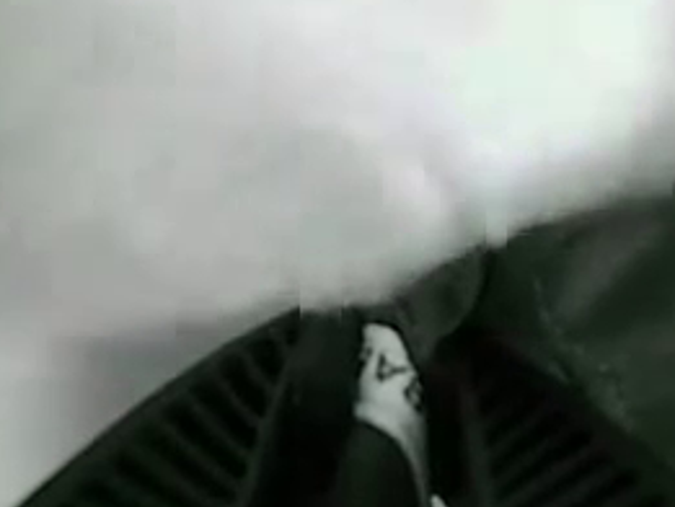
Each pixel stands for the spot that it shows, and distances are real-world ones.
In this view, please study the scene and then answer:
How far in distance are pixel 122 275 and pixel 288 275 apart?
0.062 feet

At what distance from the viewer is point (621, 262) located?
0.436ft

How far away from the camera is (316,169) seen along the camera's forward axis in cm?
12.8

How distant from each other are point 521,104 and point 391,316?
0.102ft

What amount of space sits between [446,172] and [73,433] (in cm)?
6.0

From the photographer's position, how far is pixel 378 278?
0.453 feet

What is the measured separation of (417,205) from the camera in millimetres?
132

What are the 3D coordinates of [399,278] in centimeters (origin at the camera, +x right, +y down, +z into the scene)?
(0.7, 0.3, 13.8)

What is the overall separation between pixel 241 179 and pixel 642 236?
0.046 meters

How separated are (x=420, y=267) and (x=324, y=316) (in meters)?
0.013

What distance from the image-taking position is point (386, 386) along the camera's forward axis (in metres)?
0.127

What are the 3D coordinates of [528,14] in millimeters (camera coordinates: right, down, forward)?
(19, -24, 116)

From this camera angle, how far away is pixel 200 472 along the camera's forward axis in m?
0.106

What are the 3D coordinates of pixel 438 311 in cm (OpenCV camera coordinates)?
(1.2, 0.7, 13.7)

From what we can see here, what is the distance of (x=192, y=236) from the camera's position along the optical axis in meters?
0.133

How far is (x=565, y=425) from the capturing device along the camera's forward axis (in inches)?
4.33

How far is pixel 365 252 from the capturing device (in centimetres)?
13.6

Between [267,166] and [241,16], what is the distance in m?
0.019
